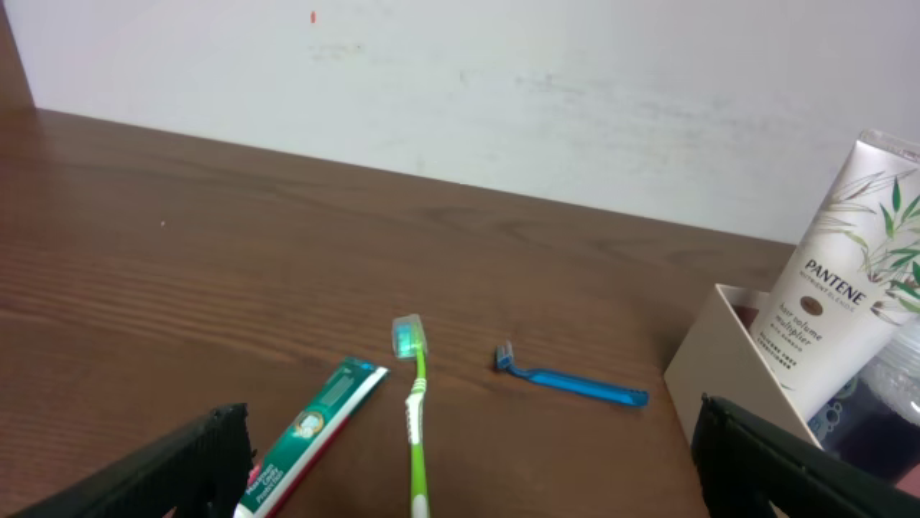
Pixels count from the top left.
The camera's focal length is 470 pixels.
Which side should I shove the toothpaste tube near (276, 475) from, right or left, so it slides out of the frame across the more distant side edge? Left
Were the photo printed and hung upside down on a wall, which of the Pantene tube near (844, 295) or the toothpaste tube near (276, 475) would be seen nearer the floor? The Pantene tube
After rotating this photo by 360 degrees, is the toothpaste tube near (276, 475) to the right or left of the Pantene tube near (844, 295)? Left
